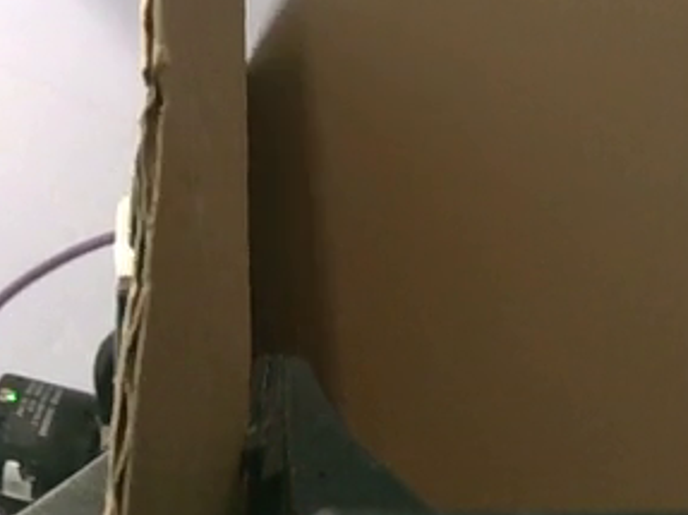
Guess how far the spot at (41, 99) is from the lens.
around 93.4 cm
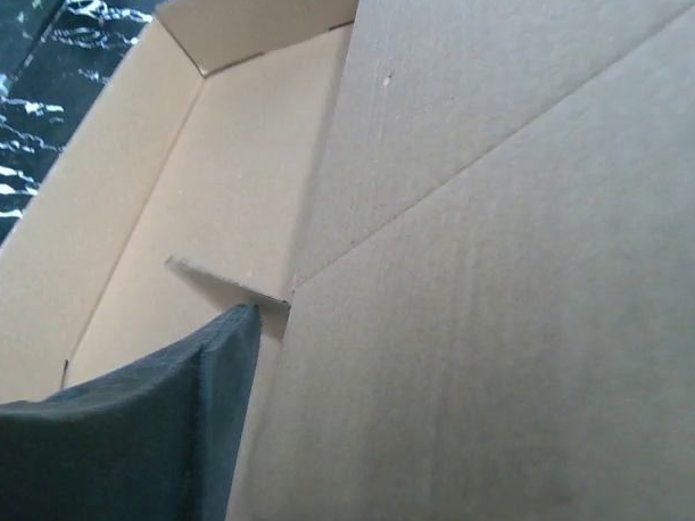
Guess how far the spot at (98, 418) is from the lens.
around 6.2 cm
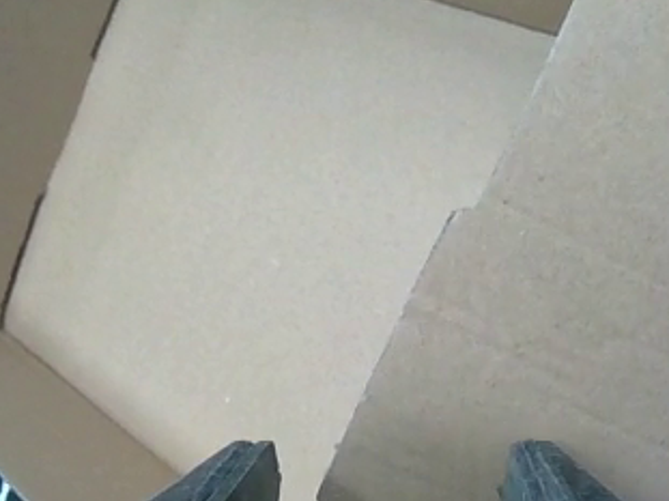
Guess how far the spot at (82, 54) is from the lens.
around 38.9 cm
